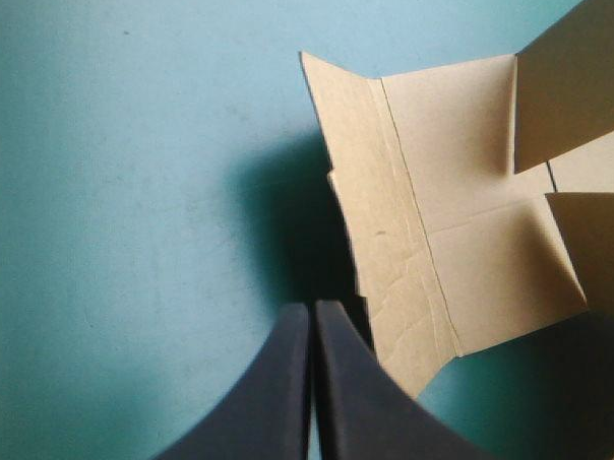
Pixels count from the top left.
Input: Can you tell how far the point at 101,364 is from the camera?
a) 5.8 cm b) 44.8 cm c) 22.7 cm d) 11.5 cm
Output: c) 22.7 cm
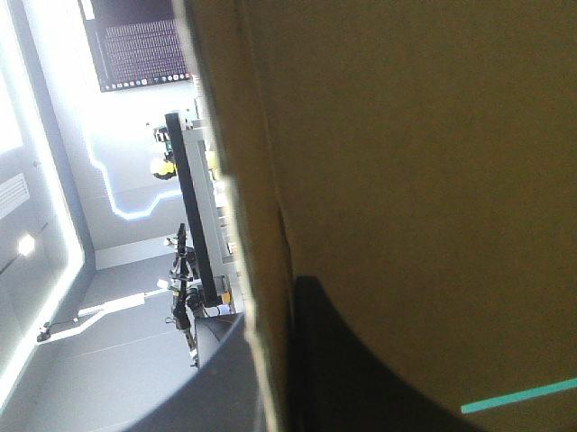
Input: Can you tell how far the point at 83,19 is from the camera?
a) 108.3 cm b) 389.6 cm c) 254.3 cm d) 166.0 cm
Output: b) 389.6 cm
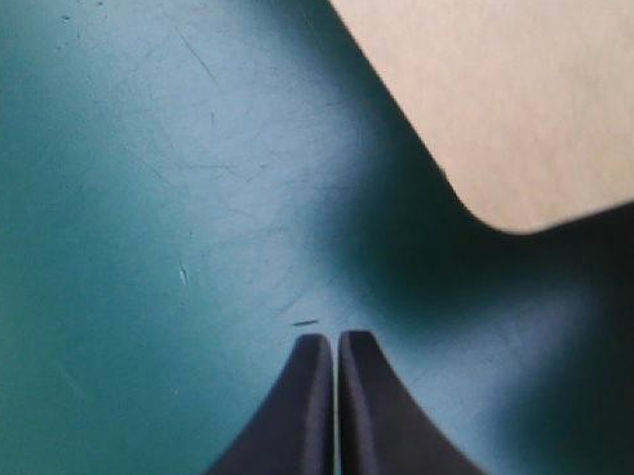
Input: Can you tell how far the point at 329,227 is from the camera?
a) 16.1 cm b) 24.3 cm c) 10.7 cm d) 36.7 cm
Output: b) 24.3 cm
